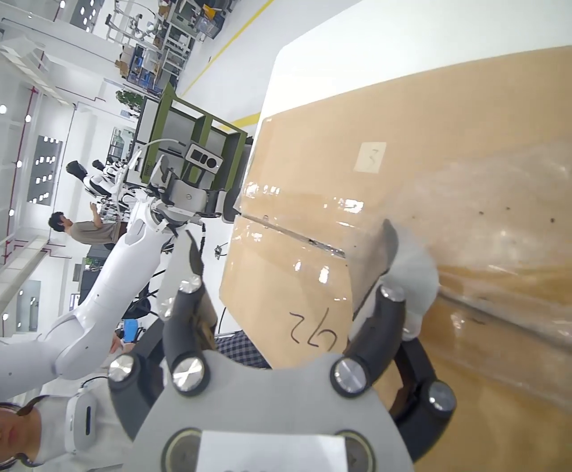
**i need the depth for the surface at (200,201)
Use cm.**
~34.2 cm

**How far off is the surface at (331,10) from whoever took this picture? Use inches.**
~55.4 in

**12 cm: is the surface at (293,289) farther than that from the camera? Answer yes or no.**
yes

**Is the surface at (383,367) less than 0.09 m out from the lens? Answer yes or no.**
yes

